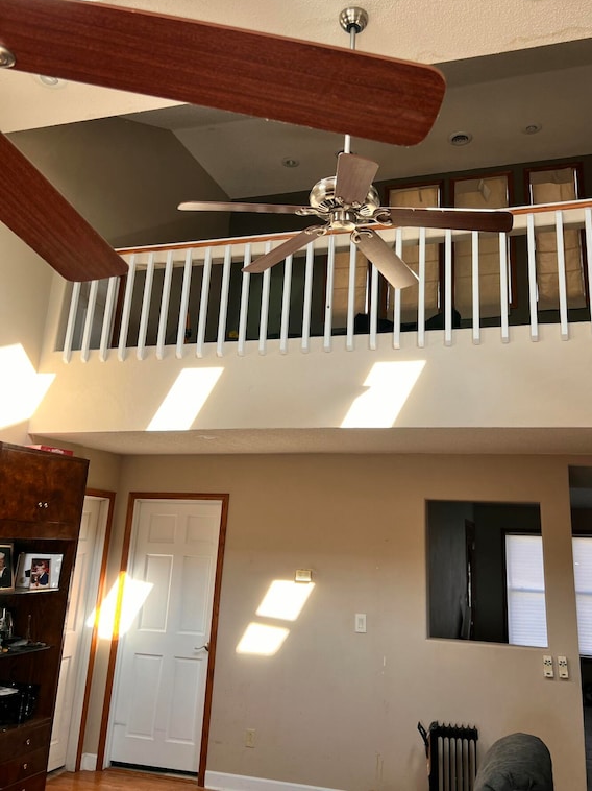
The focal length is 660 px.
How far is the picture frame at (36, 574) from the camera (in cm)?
416.0
